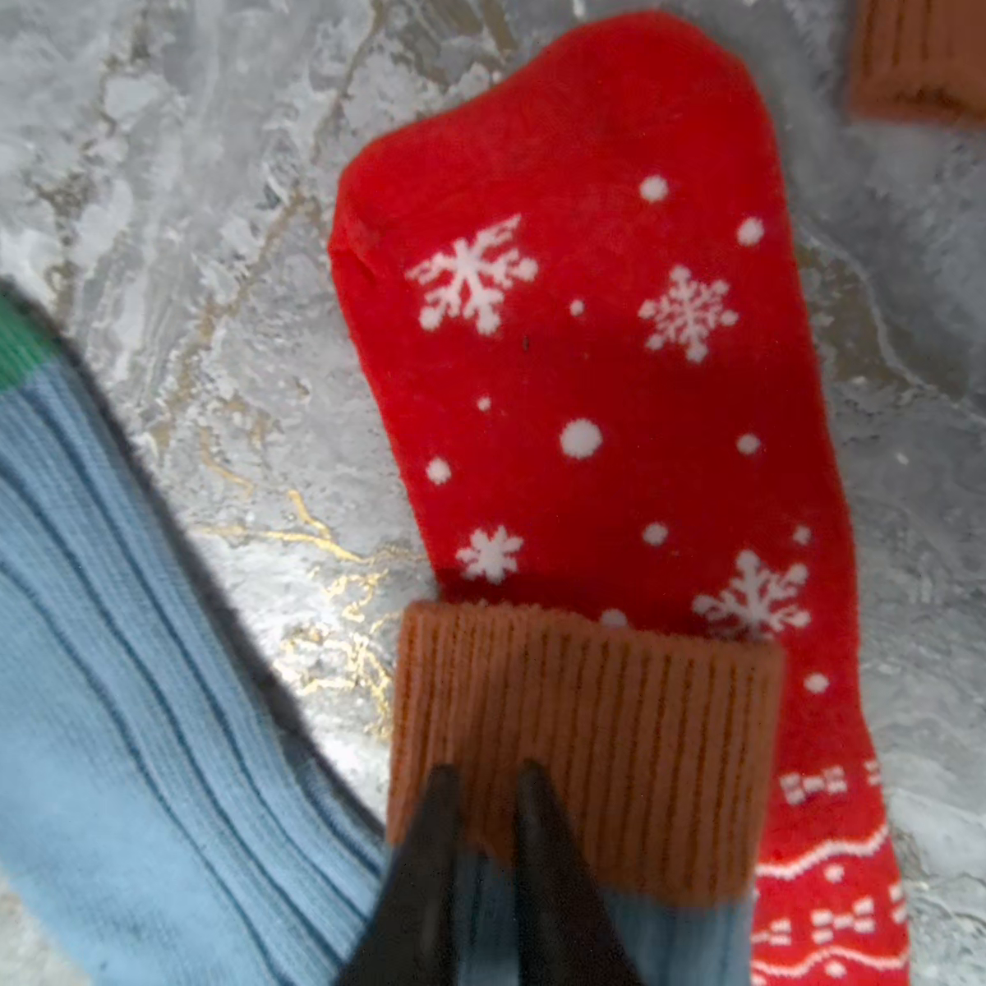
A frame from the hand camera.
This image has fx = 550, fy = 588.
**Question:** Tell me which way, left or right, the TCP should go for the ribbed blue green-toed sock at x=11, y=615.
**Answer:** Left.

**Question:** Identify whether the end effector should move up or down in the wrist image to point at the ribbed blue green-toed sock.
**Answer:** Up.

**Question:** How far ahead along the tool axis is the ribbed blue green-toed sock from the TCP in mm? Roughly is fine.
**Answer:** 29 mm.

